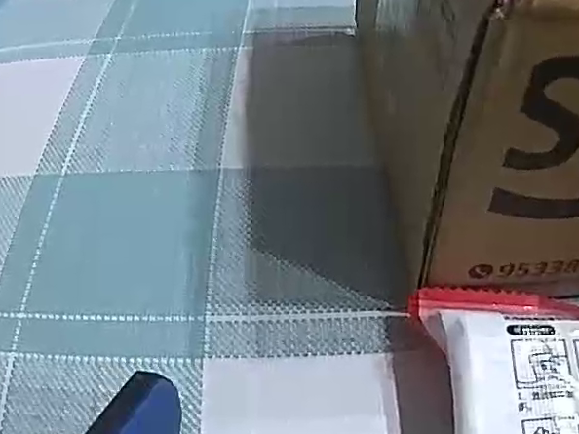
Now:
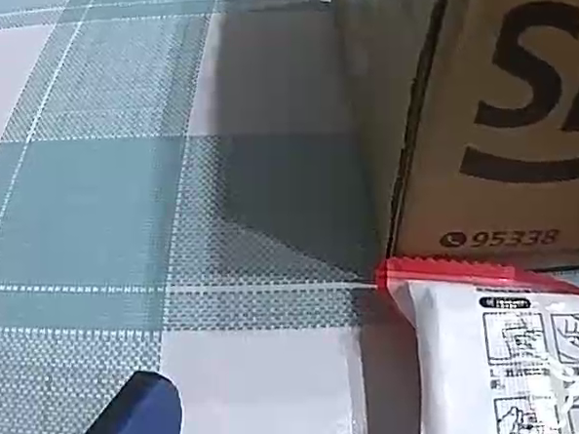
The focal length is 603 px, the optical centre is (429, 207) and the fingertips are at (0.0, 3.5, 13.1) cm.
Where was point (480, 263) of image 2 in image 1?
[506, 293]
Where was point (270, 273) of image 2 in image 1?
[306, 303]
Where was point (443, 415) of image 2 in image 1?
out of view
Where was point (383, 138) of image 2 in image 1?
[413, 175]
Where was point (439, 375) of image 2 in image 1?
[470, 398]
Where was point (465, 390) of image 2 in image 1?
[494, 412]
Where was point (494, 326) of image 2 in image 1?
[521, 351]
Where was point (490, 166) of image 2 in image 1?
[517, 204]
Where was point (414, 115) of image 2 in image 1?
[446, 160]
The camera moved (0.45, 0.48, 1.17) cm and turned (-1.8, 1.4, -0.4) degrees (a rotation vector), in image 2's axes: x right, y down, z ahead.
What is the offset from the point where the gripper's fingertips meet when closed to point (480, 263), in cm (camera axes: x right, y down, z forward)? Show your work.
Match in image 1: (506, 293)
Lens distortion: small
Corrected for the turn = (506, 293) rotated by (1.8, -1.4, 0.4) degrees = (490, 274)
Shift in y = 274 - 263 = 11 px
Pixels from centre = 274 - 207 = 67 px
Depth = (focal length * move down - pixels from centre * move ahead) / shift = (603 * 0.48 - 67 * 1.17) / 11 = (289.44 - 78.39) / 11 = 211.05 / 11 = 19.2 cm
Right of the camera = (x - centre x) * depth / focal length = (480 - 429) * 19.2 / 603 = 1.6 cm
Down from the camera = (y - centre y) * depth / focal length = (263 - 207) * 19.2 / 603 = 1.8 cm
Offset = (right, down, depth) - fingertips = (1.6, 1.8, 19.2) - (0.0, 3.5, 13.1) = (1.6, -1.7, 6.1) cm
Between the fingers? no
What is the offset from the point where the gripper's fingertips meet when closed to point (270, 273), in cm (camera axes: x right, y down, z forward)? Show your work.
Match in image 1: (306, 303)
Lens distortion: small
Corrected for the turn = (306, 303) rotated by (1.8, -1.4, 0.4) degrees = (291, 283)
Shift in x = 291 - 270 = 21 px
Pixels from centre = 291 - 429 = -138 px
Depth = (focal length * move right - pixels from centre * move ahead) / shift = (603 * 0.45 - (-138) * 1.17) / 21 = (271.35 - (-161.46)) / 21 = 432.81 / 21 = 20.6 cm
Right of the camera ≈ -5.6 cm
Down from the camera ≈ 2.3 cm
Offset = (right, down, depth) - fingertips = (-5.6, 2.3, 20.6) - (0.0, 3.5, 13.1) = (-5.6, -1.2, 7.5) cm
Between the fingers? no
